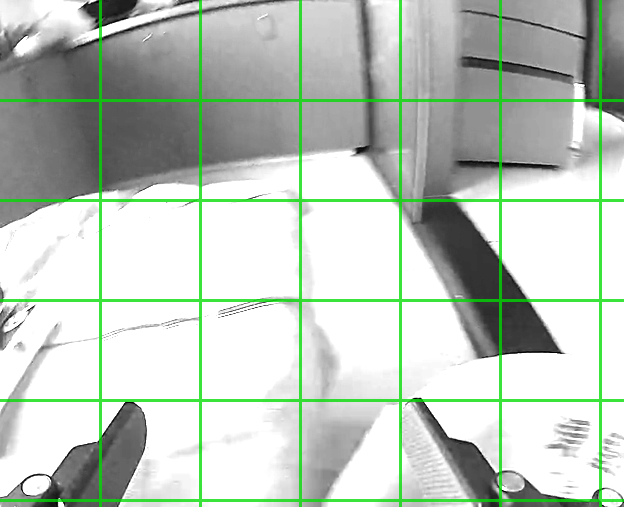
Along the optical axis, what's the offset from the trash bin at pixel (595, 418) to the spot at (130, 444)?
-11.7 centimeters
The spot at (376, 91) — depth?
150.7 centimeters
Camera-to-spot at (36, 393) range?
19.7 centimeters
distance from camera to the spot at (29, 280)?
30.2 centimeters
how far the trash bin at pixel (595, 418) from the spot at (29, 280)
50.2 centimeters
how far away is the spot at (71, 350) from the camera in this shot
23.0 centimeters
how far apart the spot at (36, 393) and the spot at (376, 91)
158.8 centimeters
